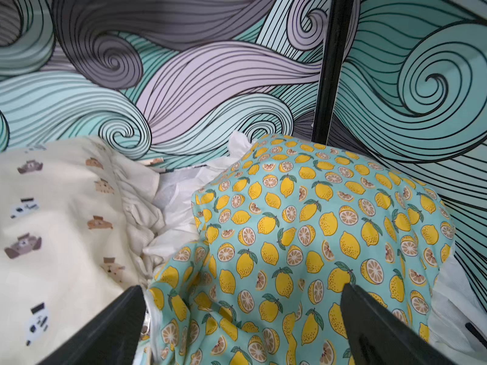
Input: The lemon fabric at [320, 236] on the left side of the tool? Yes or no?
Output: No
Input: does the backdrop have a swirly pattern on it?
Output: Yes, it does.
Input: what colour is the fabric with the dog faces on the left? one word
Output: Cream
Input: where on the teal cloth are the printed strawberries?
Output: The fruit printed on the teal cloth is lemons, not strawberries.
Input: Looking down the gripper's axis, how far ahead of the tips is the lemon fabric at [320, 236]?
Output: Roughly 114 millimeters
